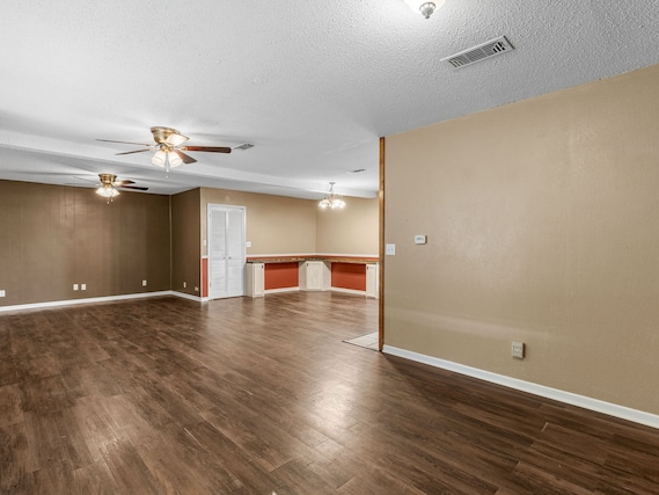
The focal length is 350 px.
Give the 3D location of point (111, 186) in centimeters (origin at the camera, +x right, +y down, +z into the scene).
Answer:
(-380, -107, 607)

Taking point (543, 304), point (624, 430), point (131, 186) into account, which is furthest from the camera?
point (131, 186)

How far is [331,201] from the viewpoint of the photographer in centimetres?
806

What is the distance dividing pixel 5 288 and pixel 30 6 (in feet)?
21.8

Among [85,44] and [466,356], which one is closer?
[85,44]

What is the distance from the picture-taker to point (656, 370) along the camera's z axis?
8.32ft

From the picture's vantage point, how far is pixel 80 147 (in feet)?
14.8

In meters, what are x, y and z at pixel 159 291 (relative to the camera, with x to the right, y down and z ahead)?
(-4.17, 1.08, 8.54)

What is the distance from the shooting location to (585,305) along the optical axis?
2.84m

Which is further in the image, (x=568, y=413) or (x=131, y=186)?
(x=131, y=186)

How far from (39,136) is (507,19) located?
495 cm

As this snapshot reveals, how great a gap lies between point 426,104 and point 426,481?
9.72ft

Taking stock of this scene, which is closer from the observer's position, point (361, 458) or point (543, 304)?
point (361, 458)

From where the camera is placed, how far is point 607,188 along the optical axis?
274 cm

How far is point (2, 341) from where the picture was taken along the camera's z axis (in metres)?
4.56

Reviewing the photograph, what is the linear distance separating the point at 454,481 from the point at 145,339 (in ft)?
13.8

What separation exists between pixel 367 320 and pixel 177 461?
4059mm

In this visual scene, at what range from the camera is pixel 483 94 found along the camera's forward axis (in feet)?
9.95

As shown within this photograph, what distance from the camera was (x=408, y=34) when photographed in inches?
85.7

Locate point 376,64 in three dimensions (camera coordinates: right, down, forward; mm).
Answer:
(347, -1336, 2558)

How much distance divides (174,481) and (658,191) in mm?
3674

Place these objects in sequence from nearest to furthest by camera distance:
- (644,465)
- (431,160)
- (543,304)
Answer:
(644,465)
(543,304)
(431,160)

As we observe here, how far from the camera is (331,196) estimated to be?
8.10 metres
